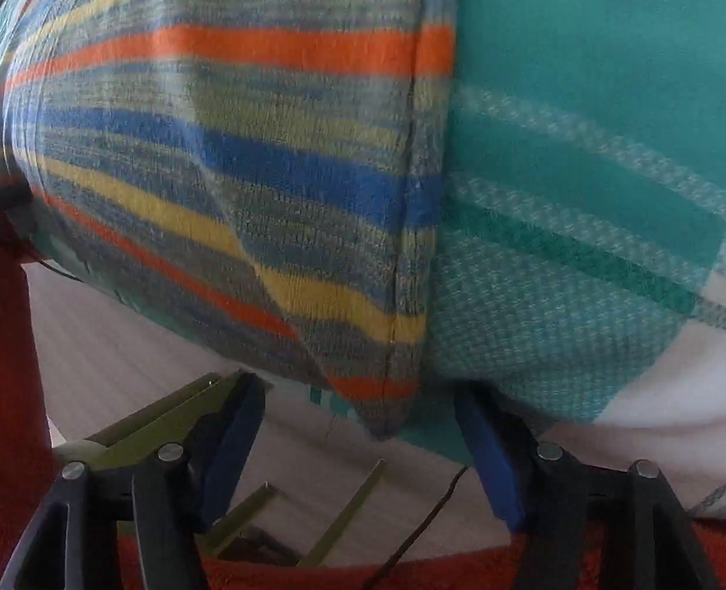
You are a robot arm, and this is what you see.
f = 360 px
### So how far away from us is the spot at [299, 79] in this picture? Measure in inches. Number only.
2.6

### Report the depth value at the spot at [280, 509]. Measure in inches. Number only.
29.8

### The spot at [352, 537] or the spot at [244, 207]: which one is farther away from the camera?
spot at [352, 537]

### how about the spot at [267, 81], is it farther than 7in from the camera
no

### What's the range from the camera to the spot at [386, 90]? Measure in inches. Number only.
2.5

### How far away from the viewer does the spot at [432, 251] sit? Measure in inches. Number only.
3.0

